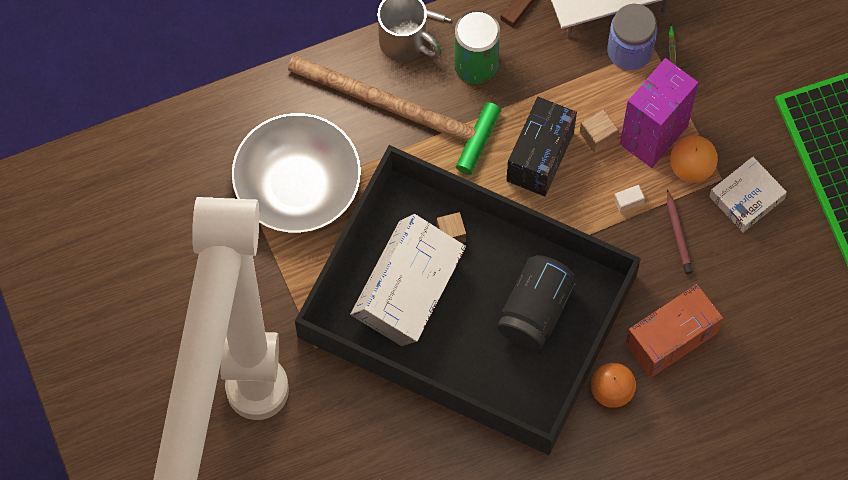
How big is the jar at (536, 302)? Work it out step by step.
Actual span ≈ 13.1 cm
Opposite edges: (516, 343), (557, 261)
Span in pixels = √((557 − 516)² + (343 − 261)²) = 92 px
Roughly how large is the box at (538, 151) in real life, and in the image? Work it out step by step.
Actual span ≈ 13.2 cm
Opposite edges: (522, 187), (559, 105)
Span in pixels = √((559 − 522)² + (187 − 105)²) = 90 px
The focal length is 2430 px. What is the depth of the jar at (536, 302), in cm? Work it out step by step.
Distance from the camera = focal length × actual span ÷ span in pixels = 2430 × 13.1 ÷ 92 = 346.0 cm
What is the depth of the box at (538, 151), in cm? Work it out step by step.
Distance from the camera = focal length × actual span ÷ span in pixels = 2430 × 13.2 ÷ 90 = 356.4 cm
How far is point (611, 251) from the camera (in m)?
3.469
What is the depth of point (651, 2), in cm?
361.2
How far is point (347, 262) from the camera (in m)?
3.537
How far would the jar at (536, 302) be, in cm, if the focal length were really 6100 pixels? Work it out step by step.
Distance from the camera = focal length × actual span ÷ span in pixels = 6100 × 13.1 ÷ 92 = 868.6 cm
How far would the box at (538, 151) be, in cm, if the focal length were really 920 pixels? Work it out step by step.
Distance from the camera = focal length × actual span ÷ span in pixels = 920 × 13.2 ÷ 90 = 134.9 cm
